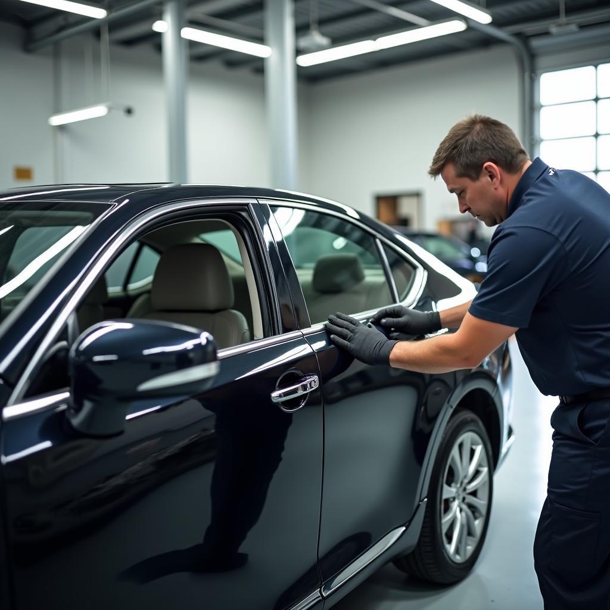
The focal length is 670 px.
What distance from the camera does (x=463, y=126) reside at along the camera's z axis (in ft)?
5.94

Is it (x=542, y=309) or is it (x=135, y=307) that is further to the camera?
(x=135, y=307)

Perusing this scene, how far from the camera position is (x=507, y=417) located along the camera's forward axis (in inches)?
112

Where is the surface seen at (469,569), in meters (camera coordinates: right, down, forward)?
(0.63, 1.02, 2.59)

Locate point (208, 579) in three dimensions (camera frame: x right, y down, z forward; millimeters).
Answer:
(-201, 575, 1412)

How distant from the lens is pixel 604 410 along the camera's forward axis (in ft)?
5.57

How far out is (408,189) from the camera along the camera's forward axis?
1656 centimetres

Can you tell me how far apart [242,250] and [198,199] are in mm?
197

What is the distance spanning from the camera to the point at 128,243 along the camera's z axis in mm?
1504

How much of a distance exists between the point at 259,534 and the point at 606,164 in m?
13.9

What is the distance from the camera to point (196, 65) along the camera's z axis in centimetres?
1565

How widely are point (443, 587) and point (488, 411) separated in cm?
69

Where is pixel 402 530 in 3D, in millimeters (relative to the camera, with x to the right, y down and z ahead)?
(311, 717, 2145)

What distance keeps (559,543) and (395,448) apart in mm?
522

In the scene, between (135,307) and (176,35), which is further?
(176,35)

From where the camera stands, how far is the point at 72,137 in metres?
13.3

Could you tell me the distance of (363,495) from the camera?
192 cm

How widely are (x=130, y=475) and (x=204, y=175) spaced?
49.6 ft

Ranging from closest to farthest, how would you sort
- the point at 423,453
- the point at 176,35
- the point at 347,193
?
the point at 423,453, the point at 176,35, the point at 347,193

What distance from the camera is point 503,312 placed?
1619 millimetres

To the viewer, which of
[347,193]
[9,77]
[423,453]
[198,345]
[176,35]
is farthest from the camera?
[347,193]

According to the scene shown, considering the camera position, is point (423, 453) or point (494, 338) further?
point (423, 453)

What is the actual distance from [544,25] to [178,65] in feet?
22.8
